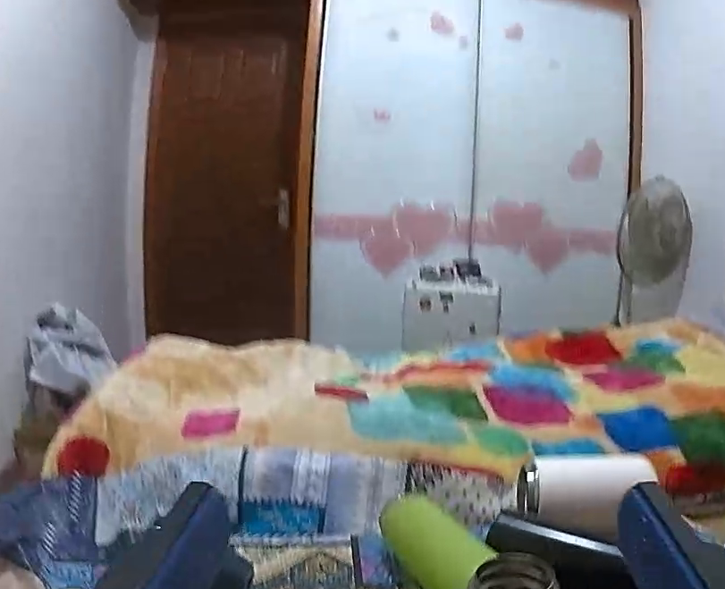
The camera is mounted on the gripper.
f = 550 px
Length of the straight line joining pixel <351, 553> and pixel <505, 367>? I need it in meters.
about 0.728 meters
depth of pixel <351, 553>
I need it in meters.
about 0.487 meters
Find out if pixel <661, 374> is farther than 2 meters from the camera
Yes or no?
no
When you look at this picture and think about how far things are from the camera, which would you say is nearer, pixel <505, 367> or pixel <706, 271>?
pixel <505, 367>
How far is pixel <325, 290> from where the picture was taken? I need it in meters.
about 2.352 meters
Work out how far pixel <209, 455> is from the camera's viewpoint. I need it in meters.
about 0.722 meters
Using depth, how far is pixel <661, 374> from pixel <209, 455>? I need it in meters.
about 0.947 meters
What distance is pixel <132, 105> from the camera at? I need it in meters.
about 2.717 meters
